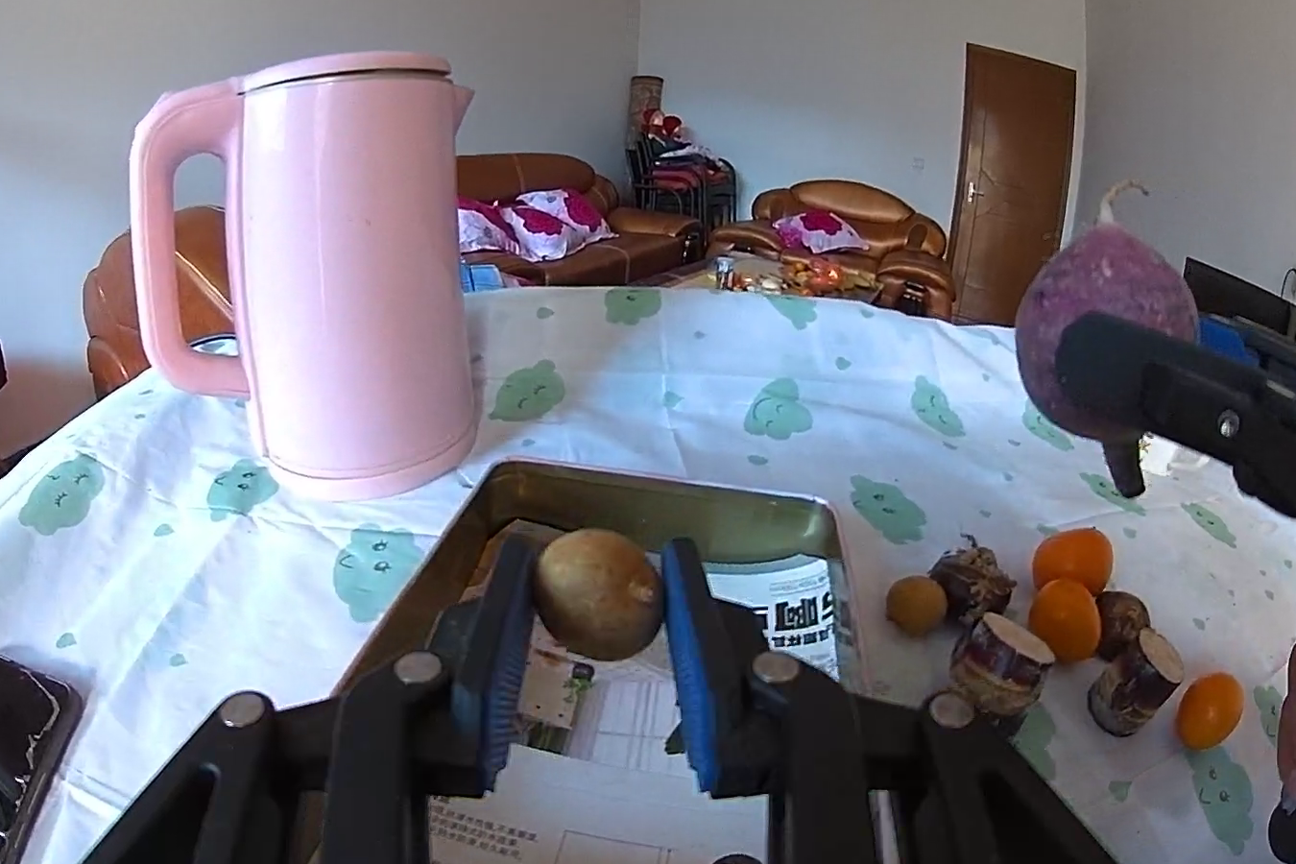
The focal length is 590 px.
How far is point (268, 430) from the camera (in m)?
0.290
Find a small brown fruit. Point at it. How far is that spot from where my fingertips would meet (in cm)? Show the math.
Where the fingertips would meet: pixel (597, 561), depth ≈ 13.1 cm
Small brown fruit: pixel (595, 581), depth ≈ 10.5 cm
Ahead = object depth - fingertip depth = 10.5 - 13.1 = -2.6 cm
Right of the fingertips ≈ 0.0 cm
Down from the fingertips ≈ -0.3 cm
Total distance = sqrt(ahead^2 + right^2 + down^2) = sqrt((-2.6)^2 + 0.0^2 + (-0.3)^2) = 2.6 cm
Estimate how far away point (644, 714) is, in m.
0.186
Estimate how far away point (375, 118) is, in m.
0.237
